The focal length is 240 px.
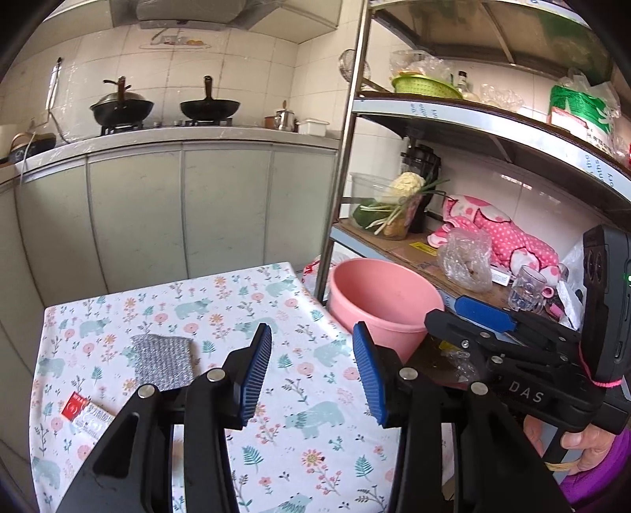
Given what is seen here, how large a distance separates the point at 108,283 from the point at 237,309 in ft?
2.712

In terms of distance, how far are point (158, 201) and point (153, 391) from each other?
946 millimetres

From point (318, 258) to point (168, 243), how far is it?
0.858 m

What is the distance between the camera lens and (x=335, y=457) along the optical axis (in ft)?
0.627

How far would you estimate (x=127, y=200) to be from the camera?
2.261 feet

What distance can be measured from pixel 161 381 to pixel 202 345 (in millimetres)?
84

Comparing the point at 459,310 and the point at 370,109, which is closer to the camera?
the point at 459,310

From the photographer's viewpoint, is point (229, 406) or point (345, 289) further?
point (345, 289)

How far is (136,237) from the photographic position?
774 millimetres

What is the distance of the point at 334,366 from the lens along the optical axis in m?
0.307

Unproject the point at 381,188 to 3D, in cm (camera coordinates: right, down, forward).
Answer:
(17.4, -20.4, 58.1)

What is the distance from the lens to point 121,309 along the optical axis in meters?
0.308

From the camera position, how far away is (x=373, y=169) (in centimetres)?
104.0

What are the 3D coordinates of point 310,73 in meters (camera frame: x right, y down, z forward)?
(-0.018, -1.250, 1.190)

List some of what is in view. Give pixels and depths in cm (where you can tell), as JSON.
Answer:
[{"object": "glass mug", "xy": [527, 290]}, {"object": "floral tablecloth", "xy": [221, 312], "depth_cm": 36.6}, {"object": "pink bucket", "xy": [385, 302], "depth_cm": 55.4}, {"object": "metal shelf post", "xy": [343, 158], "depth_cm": 65.3}, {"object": "red-and-white wrapper", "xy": [88, 415]}, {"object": "plastic bag", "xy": [467, 257], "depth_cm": 48.9}]

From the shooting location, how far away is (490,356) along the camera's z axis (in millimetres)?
101

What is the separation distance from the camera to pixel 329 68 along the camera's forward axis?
3.523ft
